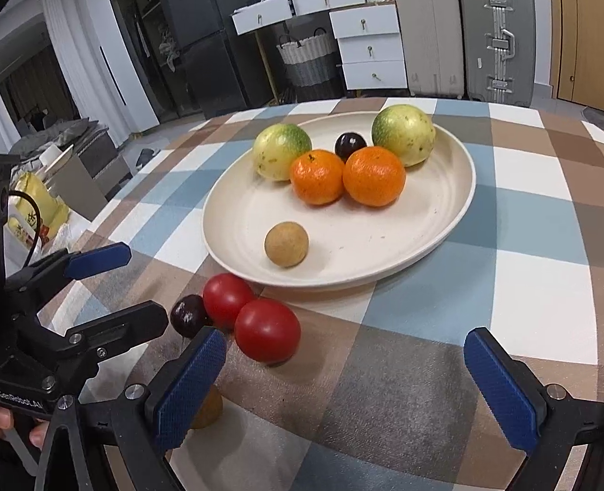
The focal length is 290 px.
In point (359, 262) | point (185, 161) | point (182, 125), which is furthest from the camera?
point (182, 125)

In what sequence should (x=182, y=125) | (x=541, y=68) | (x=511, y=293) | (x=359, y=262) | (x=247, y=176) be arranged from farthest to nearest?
(x=182, y=125)
(x=541, y=68)
(x=247, y=176)
(x=359, y=262)
(x=511, y=293)

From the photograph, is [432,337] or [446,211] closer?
[432,337]

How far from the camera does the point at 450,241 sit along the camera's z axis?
16.4cm

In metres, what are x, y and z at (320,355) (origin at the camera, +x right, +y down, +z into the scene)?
(0.009, 0.057, 0.142)

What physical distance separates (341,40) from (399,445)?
1.732 metres

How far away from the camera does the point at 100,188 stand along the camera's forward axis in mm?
1449

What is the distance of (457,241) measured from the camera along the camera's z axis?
0.162 meters

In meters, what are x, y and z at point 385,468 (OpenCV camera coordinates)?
(0.032, 0.096, 0.094)

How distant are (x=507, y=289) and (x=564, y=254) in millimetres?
54

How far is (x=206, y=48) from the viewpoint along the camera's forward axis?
5.475 ft

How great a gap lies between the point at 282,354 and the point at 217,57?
2182mm

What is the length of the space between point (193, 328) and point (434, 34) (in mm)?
1570

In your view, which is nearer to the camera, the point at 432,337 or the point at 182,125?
the point at 432,337

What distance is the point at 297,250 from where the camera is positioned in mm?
175

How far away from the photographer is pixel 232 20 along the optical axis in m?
1.475

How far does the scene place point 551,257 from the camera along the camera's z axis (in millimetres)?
129

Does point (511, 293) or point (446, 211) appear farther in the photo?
point (446, 211)

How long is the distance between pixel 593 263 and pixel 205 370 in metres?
0.221

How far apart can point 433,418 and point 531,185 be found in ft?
0.622

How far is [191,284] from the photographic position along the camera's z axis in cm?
20.8

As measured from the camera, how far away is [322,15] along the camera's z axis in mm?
1493

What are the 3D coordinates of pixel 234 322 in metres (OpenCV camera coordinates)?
(-0.038, 0.042, 0.154)
